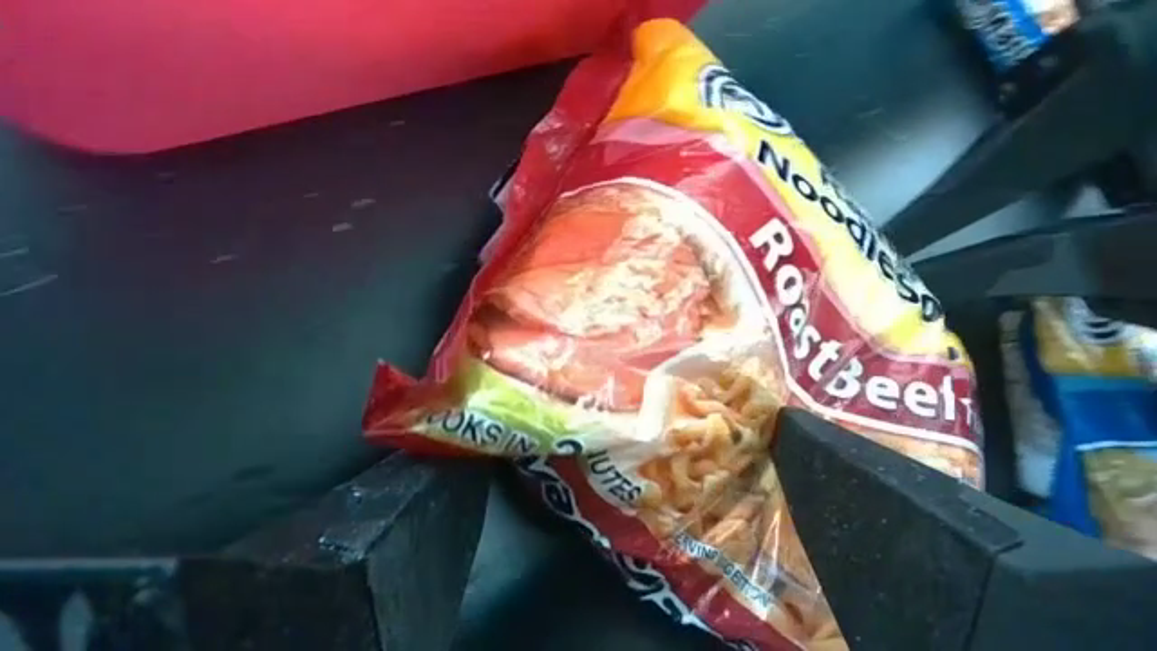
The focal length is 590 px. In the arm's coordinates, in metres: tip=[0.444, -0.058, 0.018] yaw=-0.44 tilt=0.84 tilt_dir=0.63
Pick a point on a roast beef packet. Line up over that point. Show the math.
Roast beef packet: pixel (724, 398)
Going straight down, the gripper lands at: (637, 433)
Error right in the image ≈ 0.006 m
Error up in the image ≈ 0.004 m
Image right, in the arm's axes = (cos(yaw), sin(yaw)) = (cos(-0.44), sin(-0.44)) = (0.905, -0.426)
Image up, in the arm's axes = (-sin(yaw), cos(yaw)) = (0.426, 0.905)
Move = error right × image right + error up × image up = 0.006 × (0.905, -0.426) + 0.004 × (0.426, 0.905) = (0.007, 0.001) m
New position = tip + move = (0.444, -0.058) + (0.007, 0.001) = (0.451, -0.057) m
Length of the move = √(0.007² + 0.001²) = 0.007 m
Lined up before the move (within 0.02 m)? 0.007 < 0.02, so yes
